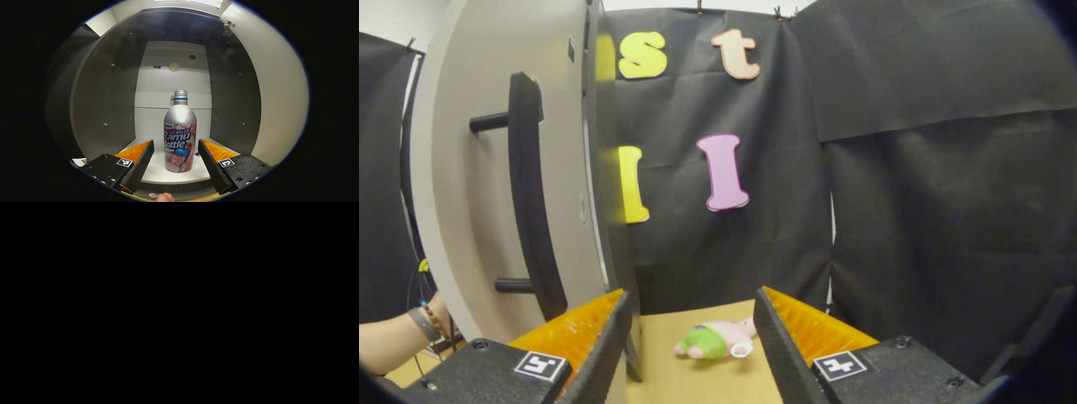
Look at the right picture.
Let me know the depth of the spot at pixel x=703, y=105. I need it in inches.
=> 41.2 in
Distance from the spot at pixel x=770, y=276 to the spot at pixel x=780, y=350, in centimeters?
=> 118.8 cm
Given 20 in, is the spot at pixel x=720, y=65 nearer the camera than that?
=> Nope
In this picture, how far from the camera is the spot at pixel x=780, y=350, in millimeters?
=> 101 mm
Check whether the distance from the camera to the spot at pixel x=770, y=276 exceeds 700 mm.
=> Yep
